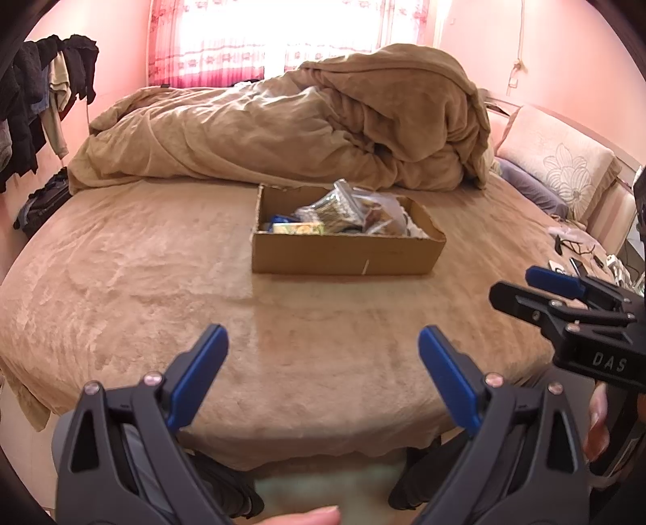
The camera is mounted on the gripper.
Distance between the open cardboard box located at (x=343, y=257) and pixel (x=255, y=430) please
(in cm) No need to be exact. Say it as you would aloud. twenty-two centimetres
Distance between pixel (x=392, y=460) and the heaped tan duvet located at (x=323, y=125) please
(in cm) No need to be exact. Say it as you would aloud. eighty-six centimetres
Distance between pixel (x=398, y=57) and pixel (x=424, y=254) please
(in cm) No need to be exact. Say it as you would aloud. thirty-seven centimetres
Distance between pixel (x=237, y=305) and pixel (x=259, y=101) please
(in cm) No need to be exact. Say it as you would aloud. forty-six centimetres
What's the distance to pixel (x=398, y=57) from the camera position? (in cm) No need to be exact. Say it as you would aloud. thirty-three centimetres
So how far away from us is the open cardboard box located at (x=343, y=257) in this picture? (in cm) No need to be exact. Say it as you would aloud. thirty centimetres
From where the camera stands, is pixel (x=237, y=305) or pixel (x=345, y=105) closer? pixel (x=237, y=305)
